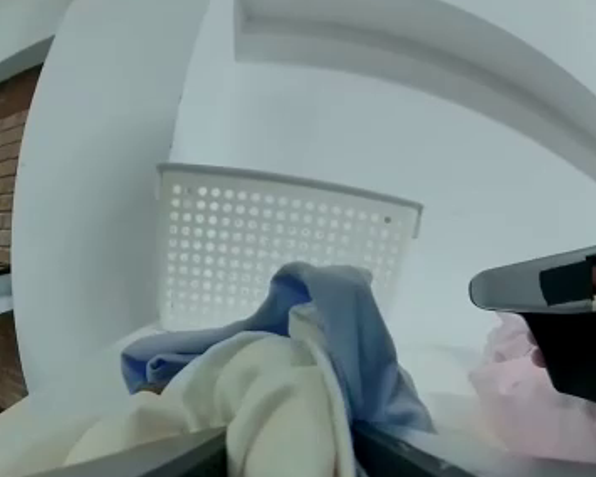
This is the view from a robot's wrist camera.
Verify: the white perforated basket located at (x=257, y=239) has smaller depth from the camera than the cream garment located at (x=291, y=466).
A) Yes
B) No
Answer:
B)
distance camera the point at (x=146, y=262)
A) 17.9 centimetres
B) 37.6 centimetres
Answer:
B)
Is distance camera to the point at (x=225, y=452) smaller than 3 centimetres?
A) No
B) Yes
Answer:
A)
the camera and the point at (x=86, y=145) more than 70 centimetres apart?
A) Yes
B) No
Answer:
B)
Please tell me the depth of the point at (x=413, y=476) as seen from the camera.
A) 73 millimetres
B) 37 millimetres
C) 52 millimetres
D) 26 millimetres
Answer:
C)
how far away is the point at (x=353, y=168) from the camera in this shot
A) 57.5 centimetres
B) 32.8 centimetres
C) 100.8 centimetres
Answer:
A)
